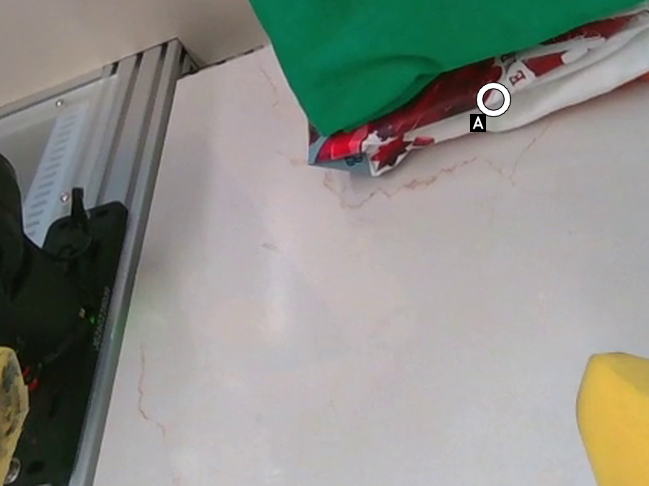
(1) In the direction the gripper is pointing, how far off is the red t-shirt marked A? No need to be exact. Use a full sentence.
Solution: The along-axis distance from the fingertips to the red t-shirt marked A works out to 228 millimeters.
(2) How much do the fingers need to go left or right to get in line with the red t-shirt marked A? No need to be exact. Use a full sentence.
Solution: With respect to the gripper tips, the lateral displacement of the red t-shirt marked A is 102 millimeters right.
